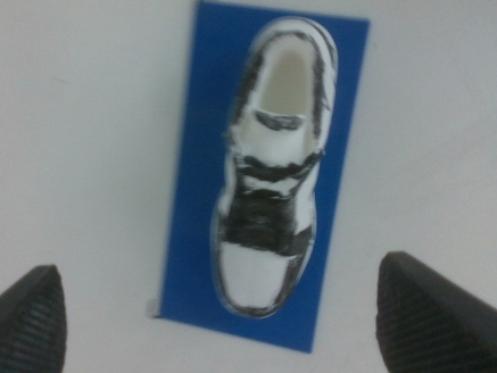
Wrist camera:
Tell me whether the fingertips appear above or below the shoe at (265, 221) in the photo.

Below

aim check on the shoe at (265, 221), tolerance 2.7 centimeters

No

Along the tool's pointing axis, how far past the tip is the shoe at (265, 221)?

Approx. 5.1 inches

